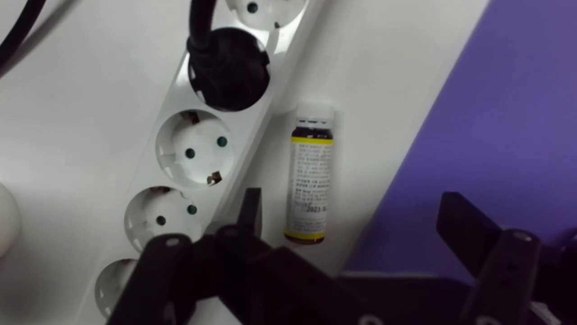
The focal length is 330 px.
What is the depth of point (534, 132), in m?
0.192
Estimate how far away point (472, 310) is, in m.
0.073
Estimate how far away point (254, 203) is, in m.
0.139
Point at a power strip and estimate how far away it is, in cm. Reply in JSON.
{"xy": [205, 139], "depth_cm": 17.9}
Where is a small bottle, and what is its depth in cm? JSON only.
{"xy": [311, 139], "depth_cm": 17.7}
